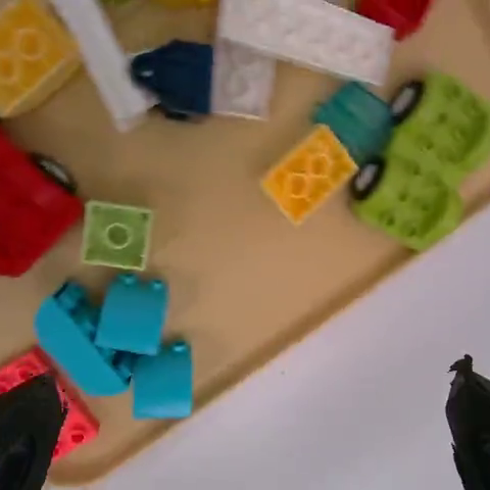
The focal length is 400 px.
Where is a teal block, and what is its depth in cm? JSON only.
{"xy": [352, 121], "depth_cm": 22.4}
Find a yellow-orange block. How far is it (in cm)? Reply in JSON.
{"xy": [308, 174], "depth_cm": 21.8}
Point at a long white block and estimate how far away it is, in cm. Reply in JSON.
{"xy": [308, 35], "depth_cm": 20.4}
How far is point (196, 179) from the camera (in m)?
0.229
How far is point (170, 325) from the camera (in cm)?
24.2
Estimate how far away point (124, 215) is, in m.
0.204
